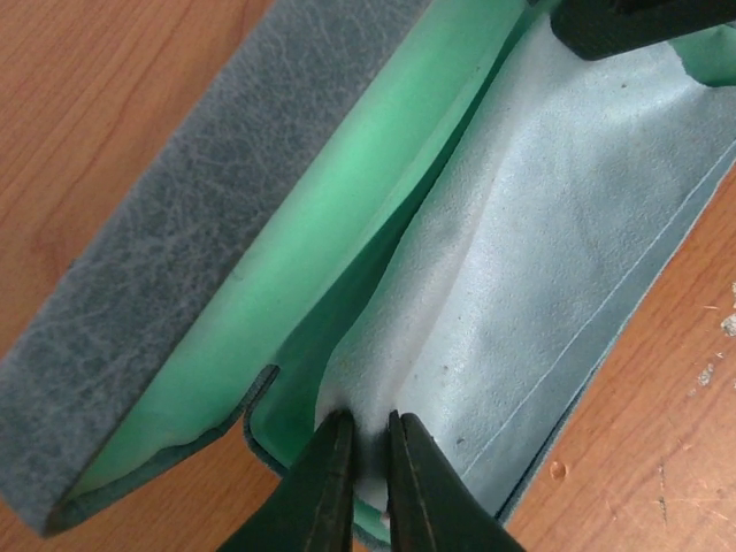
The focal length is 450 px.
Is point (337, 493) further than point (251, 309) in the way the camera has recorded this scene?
No

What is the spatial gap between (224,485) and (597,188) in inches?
5.03

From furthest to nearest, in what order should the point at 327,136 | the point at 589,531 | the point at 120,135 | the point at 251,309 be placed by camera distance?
the point at 120,135
the point at 589,531
the point at 251,309
the point at 327,136

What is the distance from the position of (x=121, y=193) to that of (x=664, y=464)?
17.6 cm

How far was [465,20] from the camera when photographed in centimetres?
10.8

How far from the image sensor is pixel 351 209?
4.12 inches

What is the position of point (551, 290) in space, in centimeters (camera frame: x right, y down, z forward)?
(4.6, 0.3, 11.1)

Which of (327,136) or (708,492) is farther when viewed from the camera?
(708,492)

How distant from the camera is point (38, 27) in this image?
0.16 meters

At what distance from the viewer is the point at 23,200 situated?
0.15m

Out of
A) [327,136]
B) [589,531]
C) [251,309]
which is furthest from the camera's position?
[589,531]

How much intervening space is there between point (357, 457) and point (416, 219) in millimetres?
54

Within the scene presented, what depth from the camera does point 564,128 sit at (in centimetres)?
11.2

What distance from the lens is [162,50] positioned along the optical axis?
15.3 centimetres

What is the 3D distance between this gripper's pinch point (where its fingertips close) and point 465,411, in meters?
0.03

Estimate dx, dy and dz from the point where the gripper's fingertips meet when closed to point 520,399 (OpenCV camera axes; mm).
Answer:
(37, -5, 14)

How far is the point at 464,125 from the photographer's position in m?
0.11

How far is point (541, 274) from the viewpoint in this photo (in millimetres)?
111

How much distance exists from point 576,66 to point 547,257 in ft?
0.16

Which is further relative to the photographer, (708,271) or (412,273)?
(708,271)

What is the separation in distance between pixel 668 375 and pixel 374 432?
8.4cm

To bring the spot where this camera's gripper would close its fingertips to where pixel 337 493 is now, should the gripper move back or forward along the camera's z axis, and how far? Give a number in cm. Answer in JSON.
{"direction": "back", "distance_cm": 2.6}

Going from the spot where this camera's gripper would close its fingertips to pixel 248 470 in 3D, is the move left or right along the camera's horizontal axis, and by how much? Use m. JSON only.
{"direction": "left", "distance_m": 0.034}

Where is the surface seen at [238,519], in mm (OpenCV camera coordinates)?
(-35, 67, 124)

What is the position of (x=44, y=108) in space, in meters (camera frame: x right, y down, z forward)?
(-0.110, -0.058, 0.154)

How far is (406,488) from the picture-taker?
0.07m

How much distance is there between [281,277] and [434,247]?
0.04 meters
